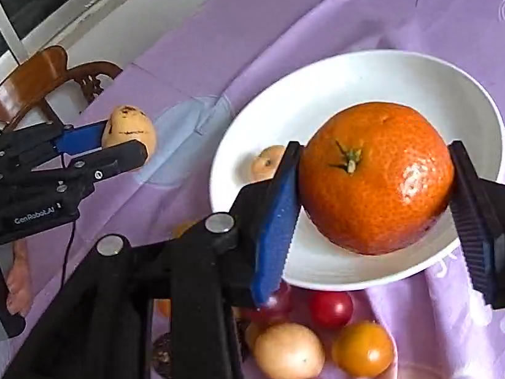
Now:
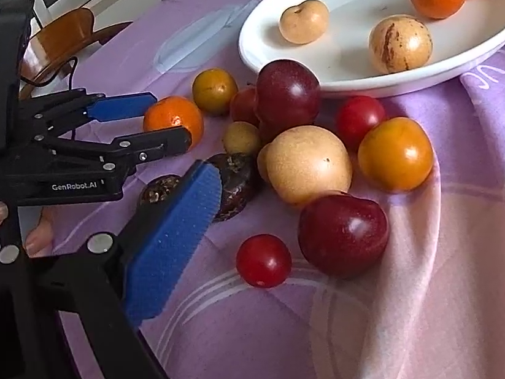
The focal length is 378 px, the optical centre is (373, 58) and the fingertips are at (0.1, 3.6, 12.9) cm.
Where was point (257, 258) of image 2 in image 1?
out of view
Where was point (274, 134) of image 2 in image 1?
[260, 330]
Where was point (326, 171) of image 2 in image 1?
[305, 367]
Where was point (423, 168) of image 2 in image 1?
[383, 363]
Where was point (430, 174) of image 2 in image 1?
[389, 364]
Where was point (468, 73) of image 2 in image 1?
[427, 268]
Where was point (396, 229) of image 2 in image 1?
out of view
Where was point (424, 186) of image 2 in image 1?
[384, 372]
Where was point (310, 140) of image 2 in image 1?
[290, 346]
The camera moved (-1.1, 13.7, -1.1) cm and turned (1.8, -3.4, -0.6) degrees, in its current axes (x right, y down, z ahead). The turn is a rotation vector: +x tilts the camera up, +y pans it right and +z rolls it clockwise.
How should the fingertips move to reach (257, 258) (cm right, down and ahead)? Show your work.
In image 1: out of view, so can't triangulate
Depth by eye ≈ 15.1 cm
Right of the camera ≈ -5.4 cm
Down from the camera ≈ 9.2 cm
Offset = (right, down, depth) − fingertips = (-5.4, 9.2, 15.1) − (0.1, 3.6, 12.9) = (-5.5, 5.6, 2.2) cm
Is that point where the fingertips would close? no
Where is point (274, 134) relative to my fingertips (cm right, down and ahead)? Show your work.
In image 1: (260, 330)
Lens distortion: too large to triangulate
Depth by eye ≈ 22.2 cm
Right of the camera ≈ -6.0 cm
Down from the camera ≈ 4.7 cm
Offset = (right, down, depth) − fingertips = (-6.0, 4.7, 22.2) − (0.1, 3.6, 12.9) = (-6.1, 1.1, 9.3) cm
Is that point where the fingertips would close? no
